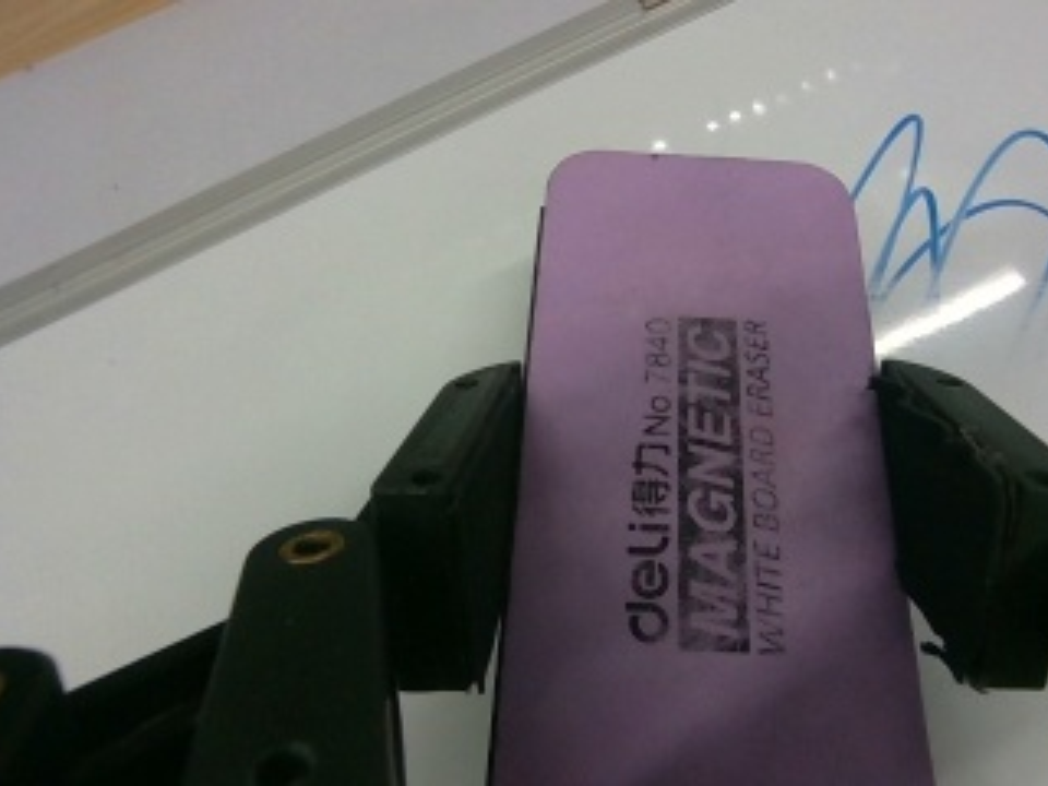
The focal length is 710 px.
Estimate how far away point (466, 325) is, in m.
0.151
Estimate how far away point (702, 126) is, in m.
0.163
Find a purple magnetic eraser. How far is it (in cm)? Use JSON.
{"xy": [712, 663], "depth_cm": 7.7}
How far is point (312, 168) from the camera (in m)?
0.177
